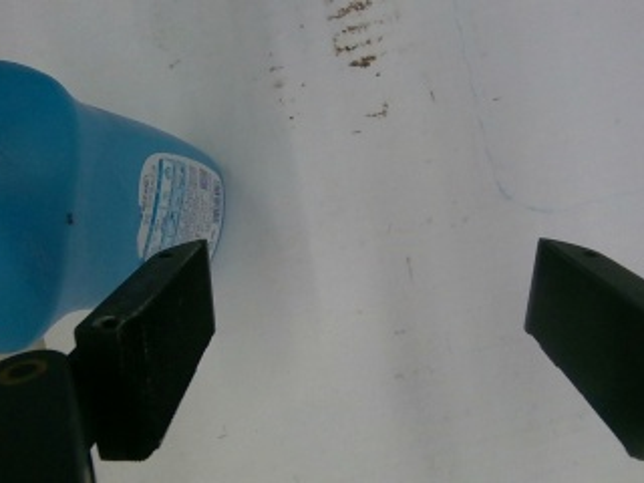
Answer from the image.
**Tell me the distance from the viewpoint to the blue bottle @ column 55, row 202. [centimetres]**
Roughly 11.6 centimetres

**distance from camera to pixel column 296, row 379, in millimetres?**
Roughly 272 millimetres

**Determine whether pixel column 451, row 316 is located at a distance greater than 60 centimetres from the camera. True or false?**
False

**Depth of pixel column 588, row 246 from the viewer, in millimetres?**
Roughly 262 millimetres

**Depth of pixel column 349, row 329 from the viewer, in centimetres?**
Roughly 27.0 centimetres

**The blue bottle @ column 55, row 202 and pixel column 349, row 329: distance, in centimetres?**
Roughly 18.9 centimetres

